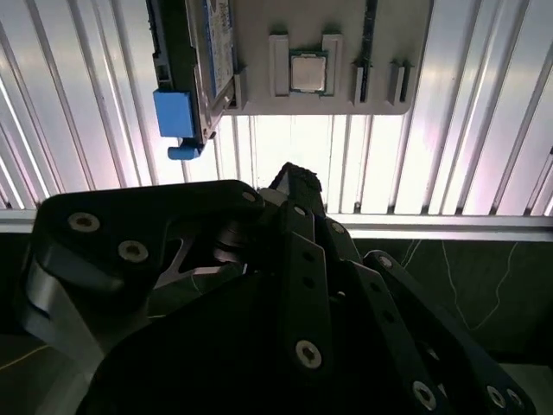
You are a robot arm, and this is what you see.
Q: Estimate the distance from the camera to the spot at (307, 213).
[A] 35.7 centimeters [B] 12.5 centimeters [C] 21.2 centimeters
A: B
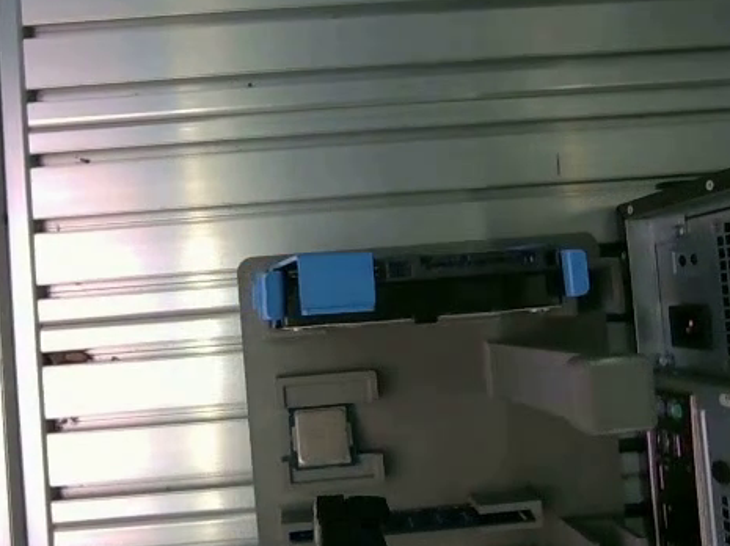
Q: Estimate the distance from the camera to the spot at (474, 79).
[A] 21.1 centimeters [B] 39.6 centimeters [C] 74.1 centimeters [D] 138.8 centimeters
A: B
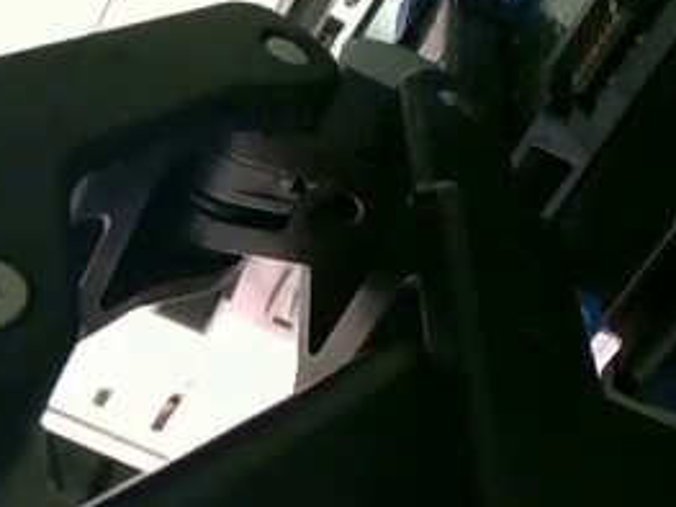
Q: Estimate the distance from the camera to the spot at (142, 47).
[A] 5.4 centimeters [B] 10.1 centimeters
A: B
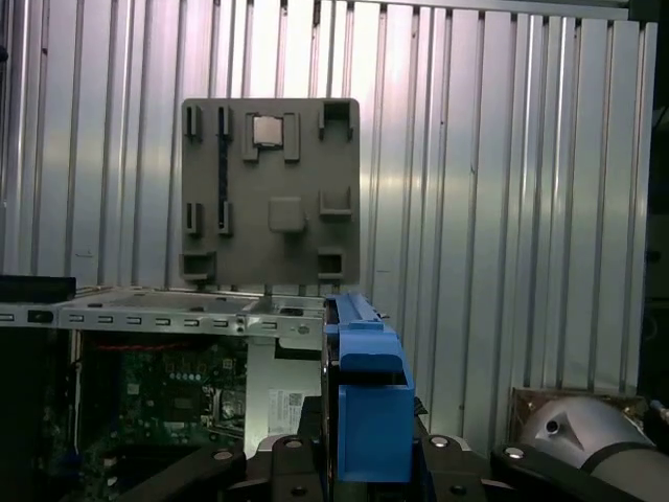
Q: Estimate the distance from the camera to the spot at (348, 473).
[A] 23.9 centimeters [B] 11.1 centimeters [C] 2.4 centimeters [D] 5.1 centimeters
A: B
